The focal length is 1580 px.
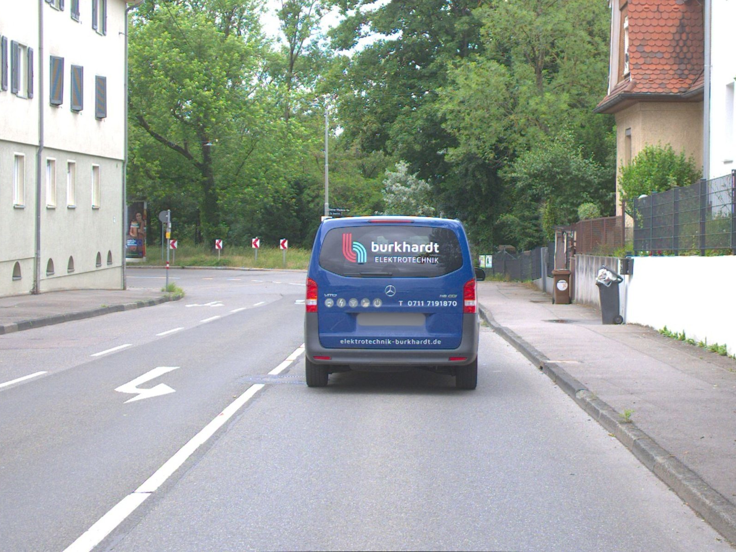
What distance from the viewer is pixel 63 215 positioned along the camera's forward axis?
4692cm

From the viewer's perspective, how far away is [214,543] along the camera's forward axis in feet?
27.3

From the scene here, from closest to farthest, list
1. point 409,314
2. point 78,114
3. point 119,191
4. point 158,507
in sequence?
point 158,507 → point 409,314 → point 78,114 → point 119,191

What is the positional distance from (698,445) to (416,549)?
14.1ft

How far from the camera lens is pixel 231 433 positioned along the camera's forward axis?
1310cm

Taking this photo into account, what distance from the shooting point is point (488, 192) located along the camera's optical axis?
214ft

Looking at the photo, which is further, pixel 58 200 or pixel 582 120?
pixel 582 120

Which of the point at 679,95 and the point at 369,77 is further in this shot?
the point at 369,77

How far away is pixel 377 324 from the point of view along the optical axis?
620 inches

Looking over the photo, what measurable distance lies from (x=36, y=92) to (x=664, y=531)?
1449 inches

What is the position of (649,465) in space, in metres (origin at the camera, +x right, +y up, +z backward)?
(2.07, -1.38, -11.59)

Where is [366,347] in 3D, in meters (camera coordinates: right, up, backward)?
(-0.01, -0.72, -15.97)

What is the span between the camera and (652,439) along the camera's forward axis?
1216cm

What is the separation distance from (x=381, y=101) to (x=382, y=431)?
2078 inches

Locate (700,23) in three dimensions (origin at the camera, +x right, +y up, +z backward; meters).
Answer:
(8.11, 6.11, -38.33)

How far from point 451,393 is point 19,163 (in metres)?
27.2

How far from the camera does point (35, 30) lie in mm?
42987

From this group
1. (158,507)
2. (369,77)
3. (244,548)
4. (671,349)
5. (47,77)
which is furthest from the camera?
(369,77)

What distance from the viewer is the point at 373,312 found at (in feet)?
52.3

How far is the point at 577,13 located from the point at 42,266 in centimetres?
1774

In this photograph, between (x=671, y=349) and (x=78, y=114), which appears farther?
(x=78, y=114)

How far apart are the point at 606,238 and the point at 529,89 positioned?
14.0 meters

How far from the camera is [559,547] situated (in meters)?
8.51
